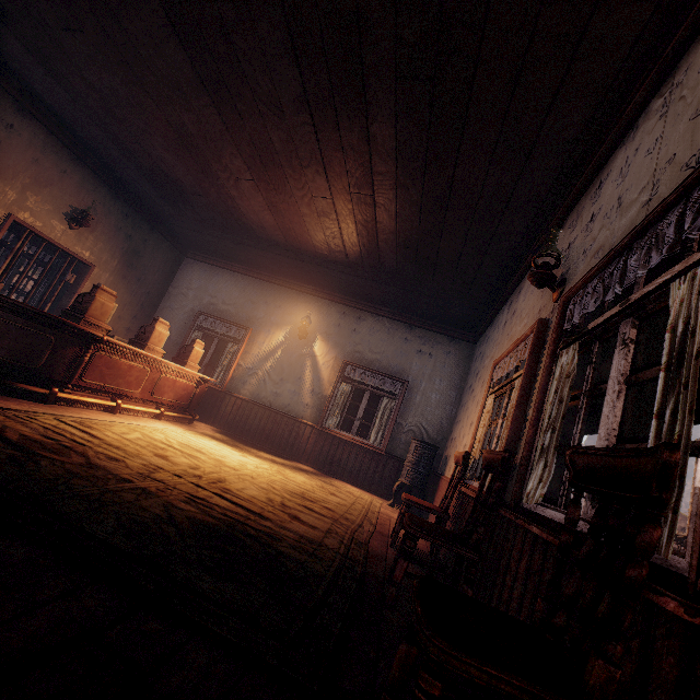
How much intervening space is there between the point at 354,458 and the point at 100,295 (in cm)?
535

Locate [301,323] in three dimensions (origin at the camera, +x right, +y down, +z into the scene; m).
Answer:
(-1.16, -0.64, 8.36)

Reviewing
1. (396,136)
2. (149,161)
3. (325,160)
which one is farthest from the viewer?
(149,161)

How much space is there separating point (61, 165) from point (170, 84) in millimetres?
3523

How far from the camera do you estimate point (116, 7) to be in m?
3.45

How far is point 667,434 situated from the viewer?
3.90 feet

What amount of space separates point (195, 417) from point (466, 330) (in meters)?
6.03

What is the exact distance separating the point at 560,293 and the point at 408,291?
4.14m

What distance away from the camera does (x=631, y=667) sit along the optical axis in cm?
104

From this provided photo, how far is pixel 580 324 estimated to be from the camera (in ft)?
8.01

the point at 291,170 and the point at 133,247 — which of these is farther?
the point at 133,247

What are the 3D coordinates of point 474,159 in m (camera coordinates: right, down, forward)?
(1.27, -1.96, 3.59)

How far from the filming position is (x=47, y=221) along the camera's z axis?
6180 mm

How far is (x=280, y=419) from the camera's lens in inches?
310

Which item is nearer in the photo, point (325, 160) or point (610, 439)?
point (610, 439)

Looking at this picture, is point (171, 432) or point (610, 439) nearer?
point (610, 439)

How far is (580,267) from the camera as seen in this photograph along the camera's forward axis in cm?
274

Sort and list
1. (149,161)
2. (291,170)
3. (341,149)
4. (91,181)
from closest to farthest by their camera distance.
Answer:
(341,149) < (291,170) < (149,161) < (91,181)

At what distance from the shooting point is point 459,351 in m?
7.83

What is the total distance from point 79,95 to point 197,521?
6100mm

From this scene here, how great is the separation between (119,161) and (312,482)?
6.58 m

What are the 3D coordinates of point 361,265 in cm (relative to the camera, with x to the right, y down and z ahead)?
(22, -162, 668)

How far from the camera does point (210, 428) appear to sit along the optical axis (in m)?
7.60
